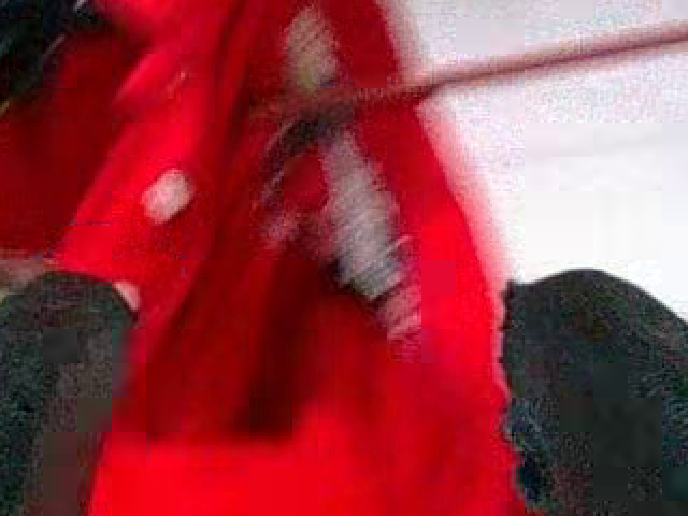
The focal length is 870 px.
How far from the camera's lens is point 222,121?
10.07 inches

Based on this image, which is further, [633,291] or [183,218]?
[183,218]

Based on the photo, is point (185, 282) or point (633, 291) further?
point (185, 282)

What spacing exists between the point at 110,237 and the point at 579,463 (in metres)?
0.20

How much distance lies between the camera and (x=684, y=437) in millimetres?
73

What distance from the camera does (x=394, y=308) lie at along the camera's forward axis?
30.9 cm

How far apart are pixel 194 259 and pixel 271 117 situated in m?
0.05

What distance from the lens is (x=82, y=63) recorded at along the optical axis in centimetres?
28.8

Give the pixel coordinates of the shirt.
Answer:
(271,422)

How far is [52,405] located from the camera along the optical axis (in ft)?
0.23

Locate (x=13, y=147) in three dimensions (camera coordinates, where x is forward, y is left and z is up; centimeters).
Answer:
(30.4, 12.1, 4.0)

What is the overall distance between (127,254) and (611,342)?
0.19 meters

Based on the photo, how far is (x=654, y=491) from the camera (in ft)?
0.24

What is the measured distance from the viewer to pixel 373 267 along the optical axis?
1.032 feet

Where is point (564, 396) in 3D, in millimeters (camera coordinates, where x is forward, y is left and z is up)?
(91, -22, -14)

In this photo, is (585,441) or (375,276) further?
(375,276)

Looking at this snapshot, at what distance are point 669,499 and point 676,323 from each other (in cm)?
2.3

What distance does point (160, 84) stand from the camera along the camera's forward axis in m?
0.24
